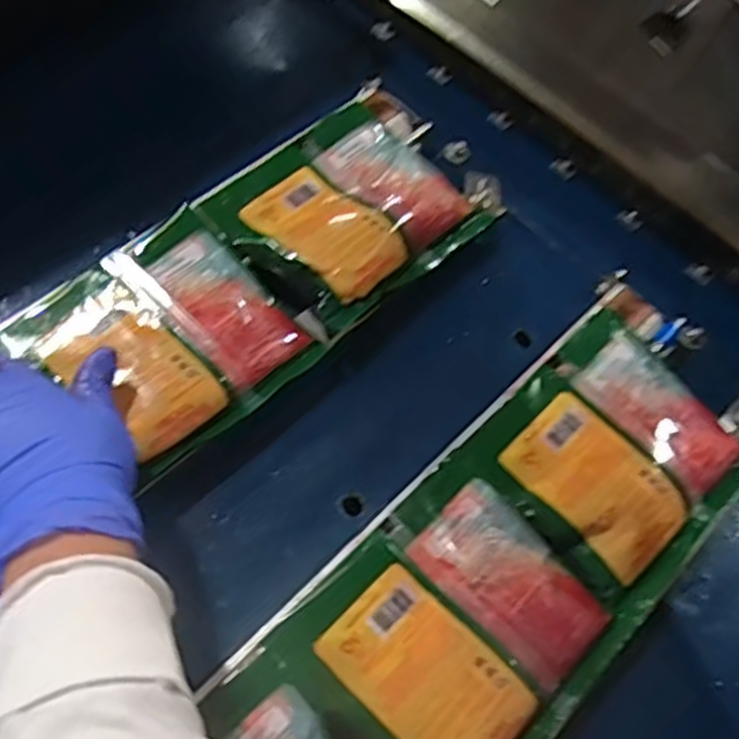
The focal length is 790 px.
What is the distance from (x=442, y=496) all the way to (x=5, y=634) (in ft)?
0.76

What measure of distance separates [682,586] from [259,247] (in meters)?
0.33

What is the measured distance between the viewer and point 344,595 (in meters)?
0.41

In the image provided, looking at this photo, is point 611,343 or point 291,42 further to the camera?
point 291,42

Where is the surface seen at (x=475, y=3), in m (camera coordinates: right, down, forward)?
(0.086, -0.299, 0.647)

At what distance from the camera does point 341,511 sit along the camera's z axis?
458 mm

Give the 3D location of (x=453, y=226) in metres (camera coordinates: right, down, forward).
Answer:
(0.057, -0.097, 0.539)

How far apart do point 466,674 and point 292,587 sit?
0.11m

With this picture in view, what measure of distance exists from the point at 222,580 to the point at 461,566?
0.423 ft

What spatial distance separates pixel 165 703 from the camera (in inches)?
9.96

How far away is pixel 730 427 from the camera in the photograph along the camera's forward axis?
1.660 ft

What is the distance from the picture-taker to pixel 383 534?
0.42 meters

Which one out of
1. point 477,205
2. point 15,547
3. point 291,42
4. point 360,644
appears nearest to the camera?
point 15,547

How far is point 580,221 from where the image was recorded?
58.3cm

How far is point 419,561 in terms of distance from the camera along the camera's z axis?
41.9 centimetres

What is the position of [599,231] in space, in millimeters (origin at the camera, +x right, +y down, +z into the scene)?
(168, -101, 580)

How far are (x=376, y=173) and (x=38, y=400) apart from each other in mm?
279

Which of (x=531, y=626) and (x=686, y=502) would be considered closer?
(x=531, y=626)

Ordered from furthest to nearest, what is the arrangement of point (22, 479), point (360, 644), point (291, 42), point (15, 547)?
1. point (291, 42)
2. point (360, 644)
3. point (22, 479)
4. point (15, 547)

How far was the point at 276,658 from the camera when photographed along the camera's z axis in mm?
388

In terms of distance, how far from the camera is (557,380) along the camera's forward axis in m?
0.47

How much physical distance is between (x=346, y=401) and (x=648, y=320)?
207mm

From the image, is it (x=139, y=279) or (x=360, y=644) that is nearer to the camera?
(x=360, y=644)
